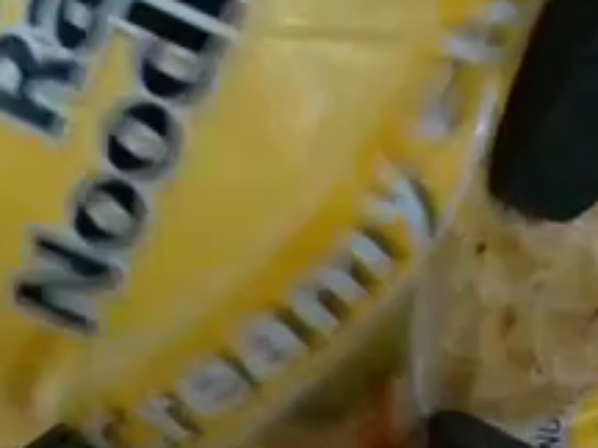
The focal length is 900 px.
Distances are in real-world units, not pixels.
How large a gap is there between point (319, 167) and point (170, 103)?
0.047 feet

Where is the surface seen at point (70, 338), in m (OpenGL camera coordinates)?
(-0.023, -0.011, -0.086)

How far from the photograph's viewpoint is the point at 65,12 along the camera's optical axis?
0.075 meters

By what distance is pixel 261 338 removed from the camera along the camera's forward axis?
0.284 ft

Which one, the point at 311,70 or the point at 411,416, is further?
the point at 411,416

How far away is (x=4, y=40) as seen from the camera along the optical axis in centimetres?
7.5

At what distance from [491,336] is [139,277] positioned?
0.136 feet

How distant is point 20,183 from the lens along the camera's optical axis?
7.9cm

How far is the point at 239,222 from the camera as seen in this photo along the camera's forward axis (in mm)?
82

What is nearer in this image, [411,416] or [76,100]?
[76,100]

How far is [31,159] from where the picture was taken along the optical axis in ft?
0.258

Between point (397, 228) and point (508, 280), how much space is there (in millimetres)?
23

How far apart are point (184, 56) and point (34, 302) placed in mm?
28

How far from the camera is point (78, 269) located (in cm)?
8.3

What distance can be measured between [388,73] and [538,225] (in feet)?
0.097

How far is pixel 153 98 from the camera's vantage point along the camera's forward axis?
77 mm

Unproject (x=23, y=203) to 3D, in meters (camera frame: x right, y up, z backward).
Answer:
(-0.025, 0.002, -0.080)

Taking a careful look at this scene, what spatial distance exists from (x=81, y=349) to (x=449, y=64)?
43mm

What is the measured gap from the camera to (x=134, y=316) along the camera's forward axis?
0.085 m

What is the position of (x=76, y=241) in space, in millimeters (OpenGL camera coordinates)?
(-21, -2, -82)
